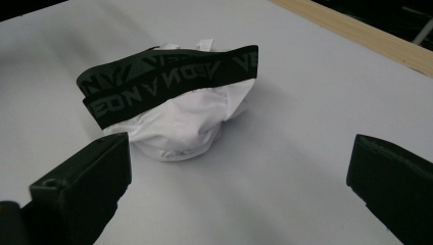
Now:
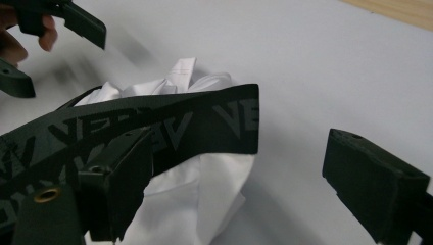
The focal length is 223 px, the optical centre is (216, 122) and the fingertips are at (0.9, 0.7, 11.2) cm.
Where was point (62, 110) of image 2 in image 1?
[150, 51]
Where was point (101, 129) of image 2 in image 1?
[174, 61]
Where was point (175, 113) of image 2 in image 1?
[211, 60]
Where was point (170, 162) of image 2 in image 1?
[208, 85]
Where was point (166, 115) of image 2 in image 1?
[206, 61]
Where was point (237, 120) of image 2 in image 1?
[246, 63]
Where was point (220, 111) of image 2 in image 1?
[236, 60]
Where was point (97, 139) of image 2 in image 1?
[173, 66]
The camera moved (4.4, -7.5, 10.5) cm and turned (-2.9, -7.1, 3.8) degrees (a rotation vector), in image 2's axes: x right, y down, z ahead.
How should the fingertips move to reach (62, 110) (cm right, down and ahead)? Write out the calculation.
In image 1: (150, 51)
Lens distortion: small
With the camera's turn undone = (150, 51) rotated by (2.9, 7.1, -3.8) degrees = (173, 44)
Parallax in x = 173 - 62 = 111 px
Pixels from centre = 173 - 216 = -43 px
Depth = (focal length · move right - pixels from centre · move ahead) / parallax = (223 · 4.4 - (-43) · 10.5) / 111 = (981.2 - (-451.5)) / 111 = 1432.7 / 111 = 12.9 cm
Right of the camera = (x - centre x) · depth / focal length = (62 - 216) · 12.9 / 223 = -8.9 cm
Down from the camera = (y - centre y) · depth / focal length = (110 - 122) · 12.9 / 223 = -0.7 cm
Offset = (right, down, depth) - fingertips = (-8.9, -0.7, 12.9) - (0.9, 0.7, 11.2) = (-9.8, -1.4, 1.7) cm
Between the fingers? no
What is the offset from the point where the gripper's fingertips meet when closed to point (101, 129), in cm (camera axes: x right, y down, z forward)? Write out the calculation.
In image 1: (174, 61)
Lens distortion: small
With the camera's turn undone = (174, 61) rotated by (2.9, 7.1, -3.8) degrees = (197, 52)
Parallax in x = 197 - 101 = 96 px
Pixels from centre = 197 - 216 = -19 px
Depth = (focal length · move right - pixels from centre · move ahead) / parallax = (223 · 4.4 - (-19) · 10.5) / 96 = (981.2 - (-199.5)) / 96 = 1180.7 / 96 = 12.3 cm
Right of the camera = (x - centre x) · depth / focal length = (101 - 216) · 12.3 / 223 = -6.3 cm
Down from the camera = (y - centre y) · depth / focal length = (129 - 122) · 12.3 / 223 = 0.4 cm
Offset = (right, down, depth) - fingertips = (-6.3, 0.4, 12.3) - (0.9, 0.7, 11.2) = (-7.2, -0.3, 1.1) cm
Between the fingers? no
